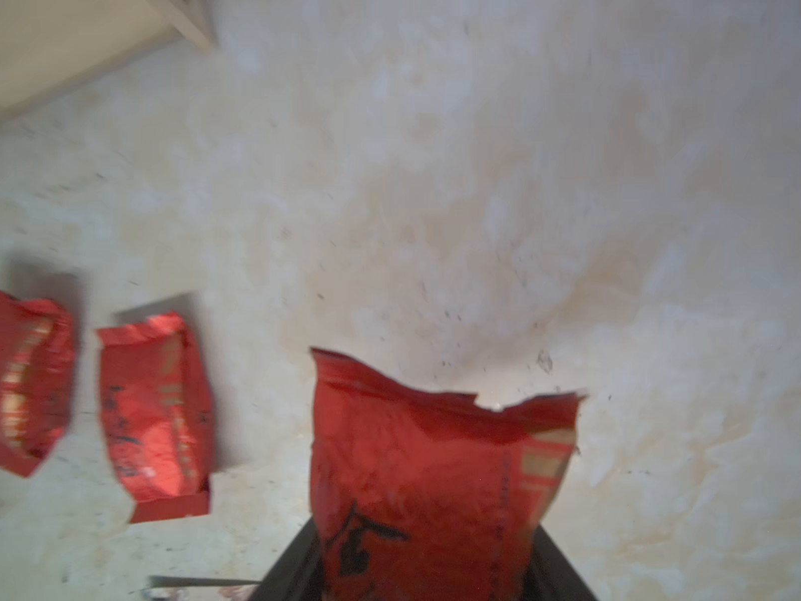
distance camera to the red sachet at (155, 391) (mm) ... 166
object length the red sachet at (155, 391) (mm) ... 99
